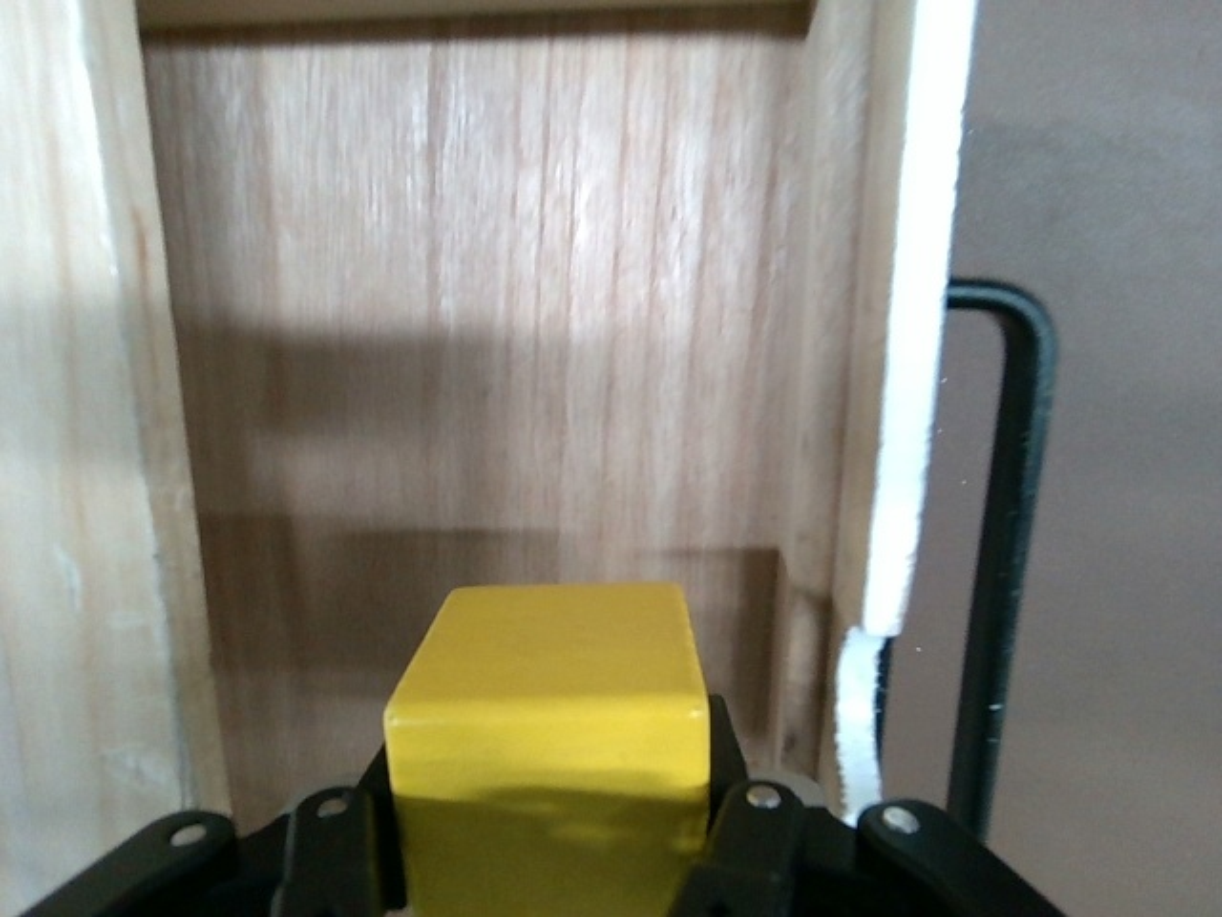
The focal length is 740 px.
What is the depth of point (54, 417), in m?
0.149
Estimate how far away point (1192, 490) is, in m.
0.301
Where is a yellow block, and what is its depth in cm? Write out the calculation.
Location: (548, 705)
Edge pixels: (388, 750), (709, 750)
Size in the image = 709 - 388 = 321 px
True size ~ 5.2 cm
Depth = focal length * true size / size in the image = 740 * 5.2 / 321 = 12.0 cm
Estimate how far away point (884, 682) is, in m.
0.192
